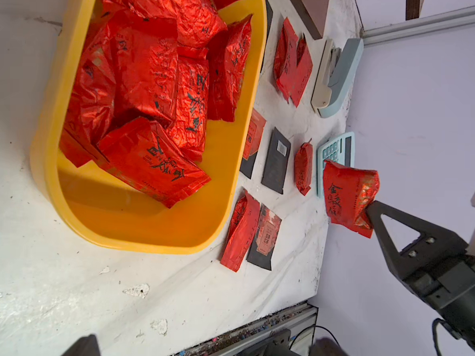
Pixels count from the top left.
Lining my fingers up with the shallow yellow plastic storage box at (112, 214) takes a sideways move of 3.2 inches to the left.
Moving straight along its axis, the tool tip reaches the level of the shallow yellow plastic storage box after 5.3 inches.
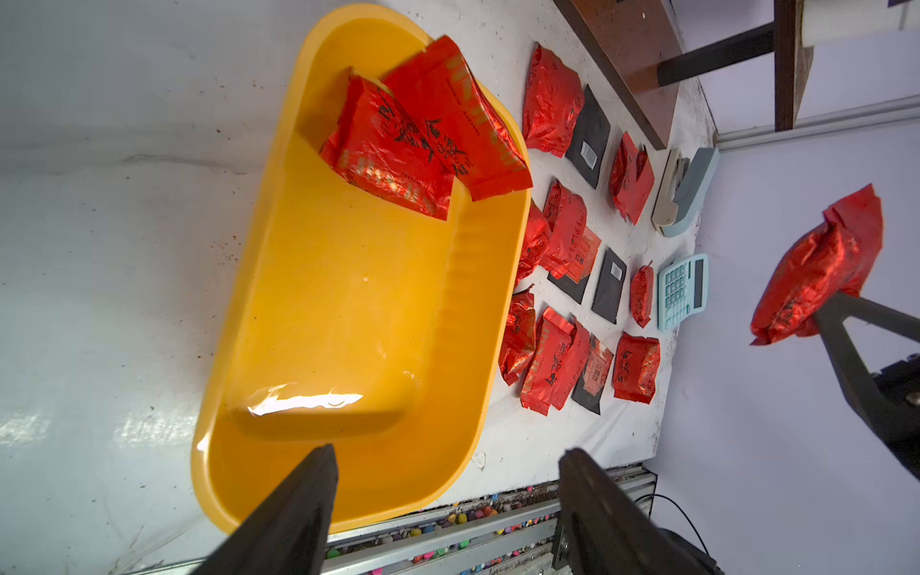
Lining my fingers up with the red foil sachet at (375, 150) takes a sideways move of 1.9 inches to the left.
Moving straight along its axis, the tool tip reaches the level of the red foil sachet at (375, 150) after 5.9 inches.
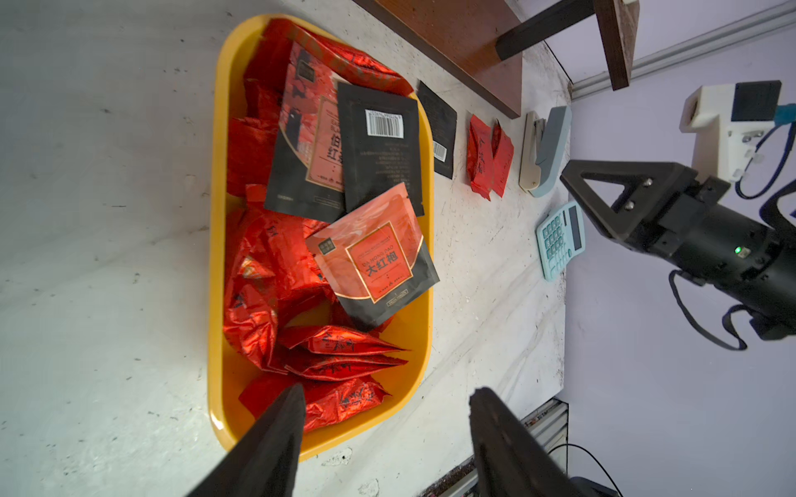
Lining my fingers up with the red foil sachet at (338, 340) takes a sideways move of 1.5 inches to the left.
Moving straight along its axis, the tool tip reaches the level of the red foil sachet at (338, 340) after 3.3 inches.
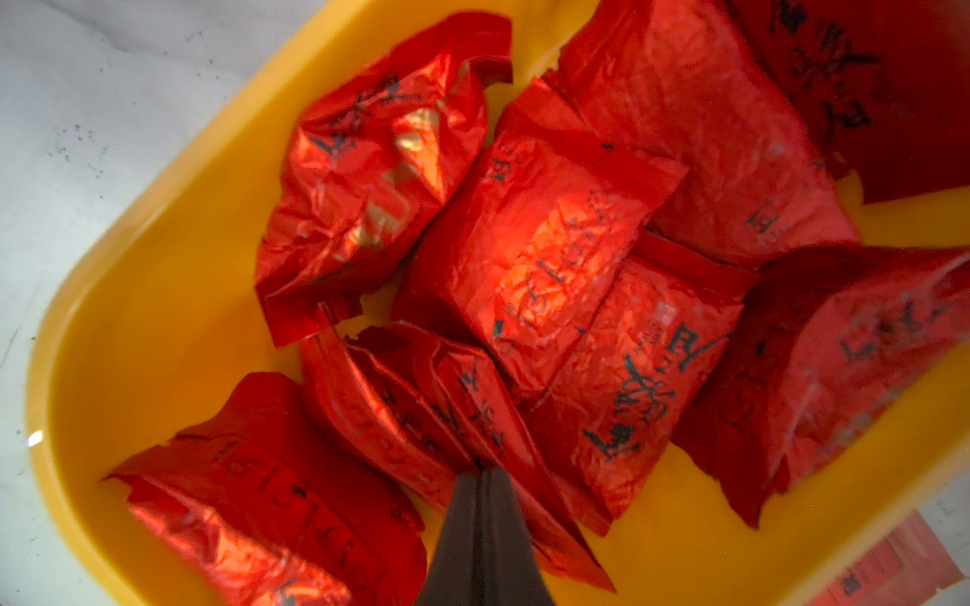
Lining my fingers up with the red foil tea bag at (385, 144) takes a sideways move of 0.9 inches to the left.
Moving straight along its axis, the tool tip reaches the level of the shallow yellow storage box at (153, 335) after 0.3 inches.
